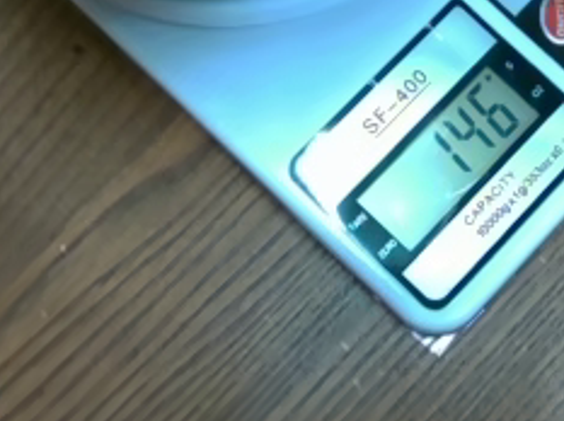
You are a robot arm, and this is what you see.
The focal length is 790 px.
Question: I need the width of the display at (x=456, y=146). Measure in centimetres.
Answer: I'd say 2.1cm.

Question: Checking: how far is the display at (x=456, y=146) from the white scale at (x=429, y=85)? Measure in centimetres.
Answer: Looks like 1.8cm.

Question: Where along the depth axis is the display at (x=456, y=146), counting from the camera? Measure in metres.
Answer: The camera is 0.212m from the display at (x=456, y=146).

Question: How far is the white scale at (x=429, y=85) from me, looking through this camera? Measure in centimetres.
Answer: Looks like 21.4cm.

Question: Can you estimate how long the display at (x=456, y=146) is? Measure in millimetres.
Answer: About 51mm, I think.

